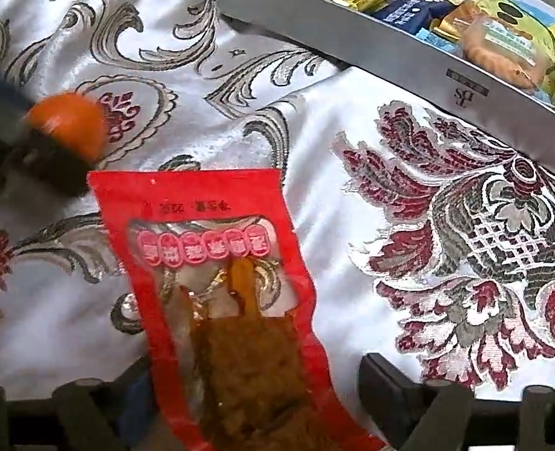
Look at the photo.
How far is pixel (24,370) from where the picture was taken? I'd say 140 millimetres.
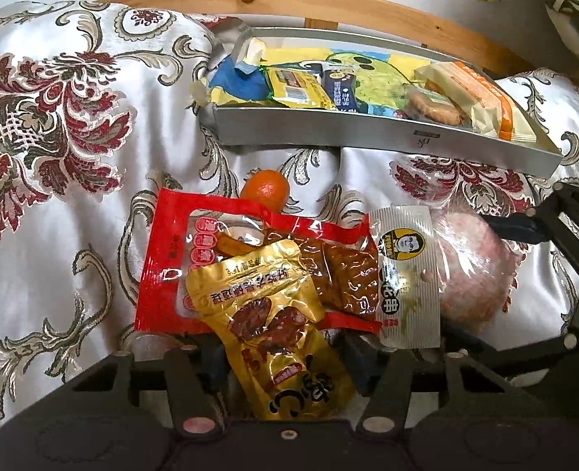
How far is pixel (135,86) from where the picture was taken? I'd say 203 millimetres.
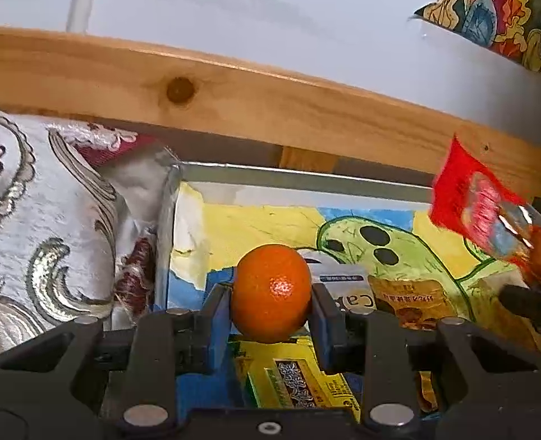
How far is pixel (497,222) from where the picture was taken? I'd say 178 millimetres.
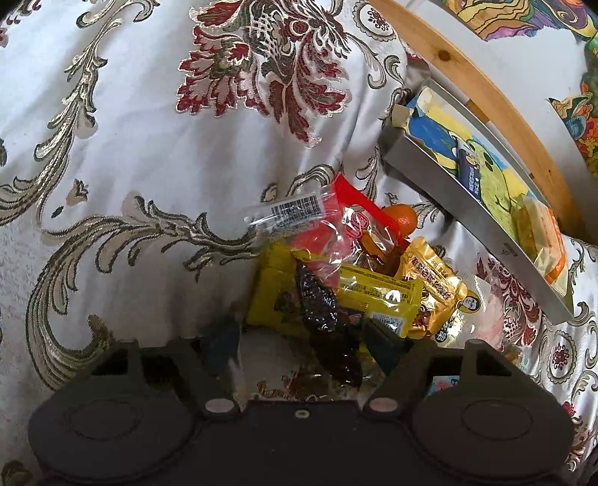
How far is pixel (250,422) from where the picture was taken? I'd say 55 millimetres.
